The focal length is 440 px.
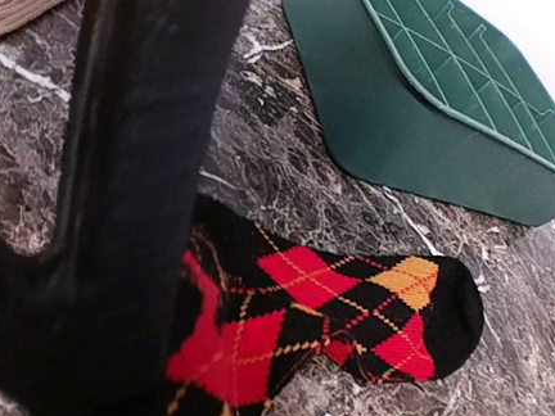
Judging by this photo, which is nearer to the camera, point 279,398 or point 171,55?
point 171,55

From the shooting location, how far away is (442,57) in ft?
1.087

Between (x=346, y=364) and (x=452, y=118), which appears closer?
(x=346, y=364)

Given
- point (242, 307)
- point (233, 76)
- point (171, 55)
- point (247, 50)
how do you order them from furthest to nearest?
point (247, 50) → point (233, 76) → point (242, 307) → point (171, 55)

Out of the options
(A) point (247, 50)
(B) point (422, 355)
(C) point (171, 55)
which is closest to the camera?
(C) point (171, 55)

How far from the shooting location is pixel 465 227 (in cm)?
33.2

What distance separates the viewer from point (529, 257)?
1.231ft

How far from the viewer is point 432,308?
0.782 feet

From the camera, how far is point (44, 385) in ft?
0.118

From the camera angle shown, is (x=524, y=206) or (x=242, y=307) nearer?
(x=242, y=307)

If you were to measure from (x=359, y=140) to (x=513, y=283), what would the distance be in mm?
196

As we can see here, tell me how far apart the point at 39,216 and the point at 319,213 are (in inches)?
5.92

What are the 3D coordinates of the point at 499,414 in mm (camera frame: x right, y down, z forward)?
(150, 133, 245)

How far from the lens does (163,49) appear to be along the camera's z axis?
3.3cm

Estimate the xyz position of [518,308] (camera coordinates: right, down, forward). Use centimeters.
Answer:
(19.9, 7.8, 31.9)

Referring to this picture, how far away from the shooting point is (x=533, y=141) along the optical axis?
14.89 inches

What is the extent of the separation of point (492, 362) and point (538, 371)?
7.1 cm

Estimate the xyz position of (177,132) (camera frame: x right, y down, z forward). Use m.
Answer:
(-0.008, -0.007, 0.037)

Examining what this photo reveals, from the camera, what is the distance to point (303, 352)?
18.3cm

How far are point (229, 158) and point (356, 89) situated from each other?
8.8 centimetres

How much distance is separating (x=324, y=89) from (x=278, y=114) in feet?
0.127

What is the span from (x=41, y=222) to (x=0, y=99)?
0.075 m

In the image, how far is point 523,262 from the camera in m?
0.362
